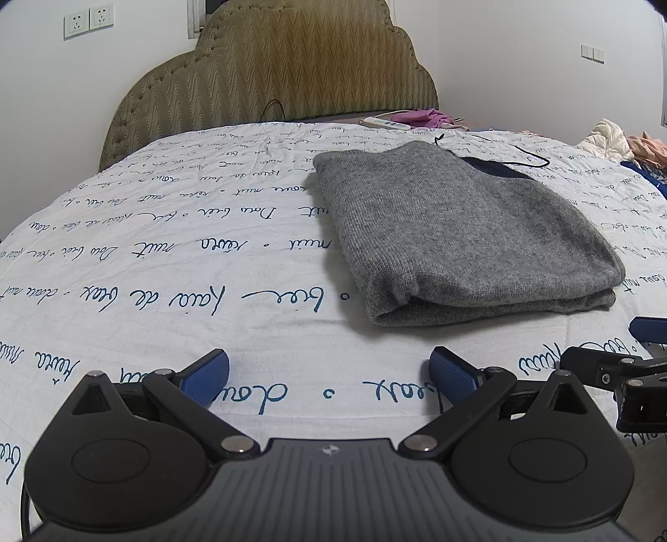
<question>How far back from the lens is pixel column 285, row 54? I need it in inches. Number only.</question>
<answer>39.7</answer>
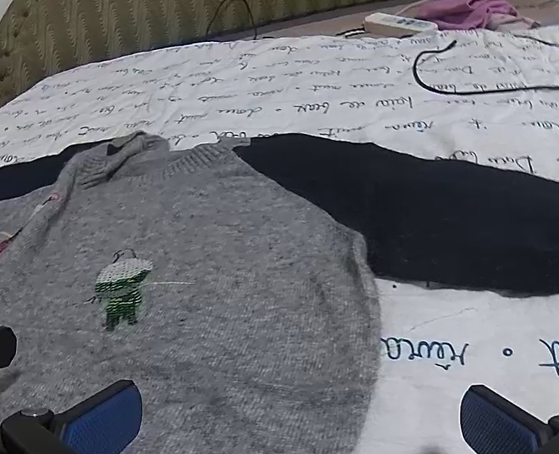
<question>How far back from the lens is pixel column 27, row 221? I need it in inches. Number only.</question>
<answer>14.2</answer>
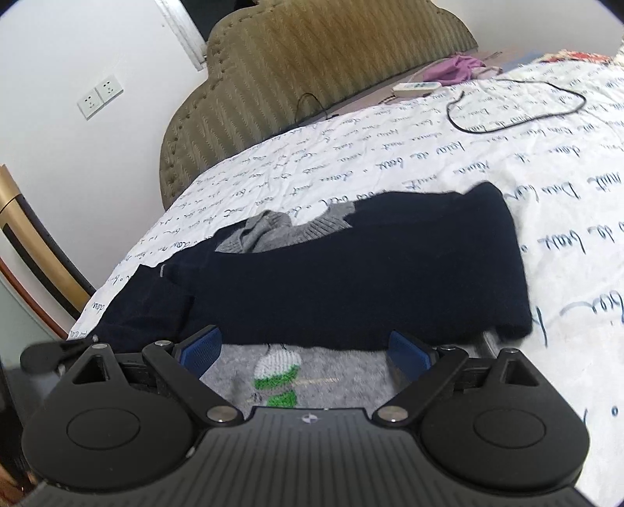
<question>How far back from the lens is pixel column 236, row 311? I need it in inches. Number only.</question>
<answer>9.0</answer>
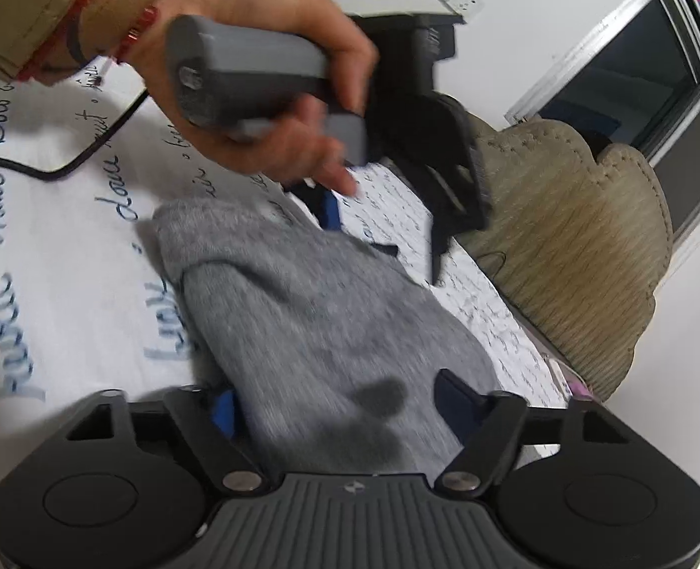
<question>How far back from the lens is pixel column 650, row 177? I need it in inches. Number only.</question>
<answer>39.7</answer>
